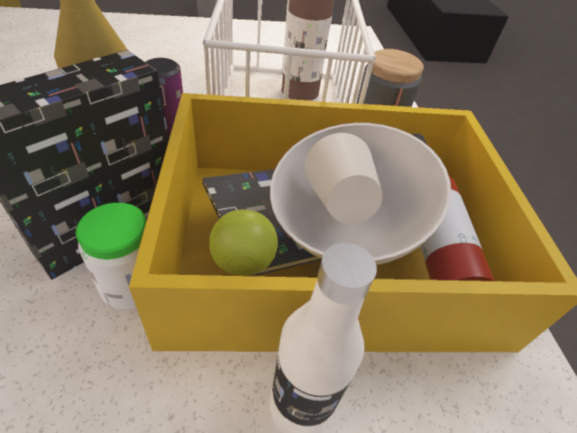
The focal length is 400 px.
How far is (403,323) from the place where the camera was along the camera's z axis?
1.254ft

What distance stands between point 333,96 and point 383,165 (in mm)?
369

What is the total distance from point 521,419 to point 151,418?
0.360 meters

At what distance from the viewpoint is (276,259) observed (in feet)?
1.327

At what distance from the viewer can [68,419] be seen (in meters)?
0.357

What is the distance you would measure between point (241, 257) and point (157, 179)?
0.198 meters

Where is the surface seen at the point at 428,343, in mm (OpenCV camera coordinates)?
(148, 133, 417)

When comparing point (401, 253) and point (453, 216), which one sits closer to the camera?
point (401, 253)

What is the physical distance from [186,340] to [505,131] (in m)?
2.029

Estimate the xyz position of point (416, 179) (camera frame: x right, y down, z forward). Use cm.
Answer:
(14.2, -4.0, 43.7)

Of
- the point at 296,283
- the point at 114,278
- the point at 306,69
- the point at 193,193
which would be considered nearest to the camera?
the point at 296,283

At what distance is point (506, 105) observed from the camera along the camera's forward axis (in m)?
2.129

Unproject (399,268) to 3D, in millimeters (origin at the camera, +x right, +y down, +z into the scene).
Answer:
(142, 66, 505)

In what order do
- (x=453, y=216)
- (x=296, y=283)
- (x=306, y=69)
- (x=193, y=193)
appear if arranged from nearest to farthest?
1. (x=296, y=283)
2. (x=453, y=216)
3. (x=193, y=193)
4. (x=306, y=69)

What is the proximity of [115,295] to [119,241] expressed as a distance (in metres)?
0.074

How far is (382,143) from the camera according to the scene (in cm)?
45.7

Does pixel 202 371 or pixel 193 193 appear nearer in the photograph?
pixel 202 371

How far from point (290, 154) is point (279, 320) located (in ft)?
0.597

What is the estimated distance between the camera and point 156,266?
35.6cm

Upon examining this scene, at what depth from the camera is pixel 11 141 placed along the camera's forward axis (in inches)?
13.10

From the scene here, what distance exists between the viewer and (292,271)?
48.6 cm

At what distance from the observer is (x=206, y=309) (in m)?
0.349

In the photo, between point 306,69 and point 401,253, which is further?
point 306,69
